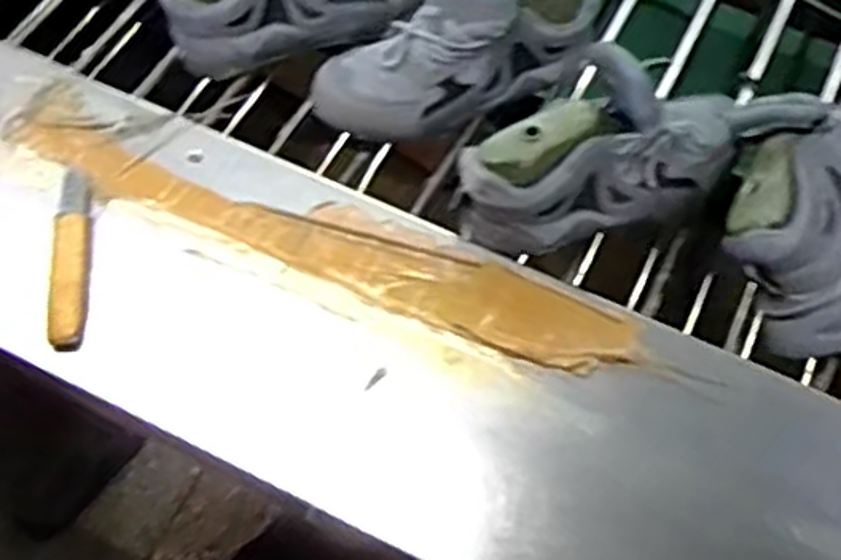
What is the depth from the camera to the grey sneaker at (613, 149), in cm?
72.5
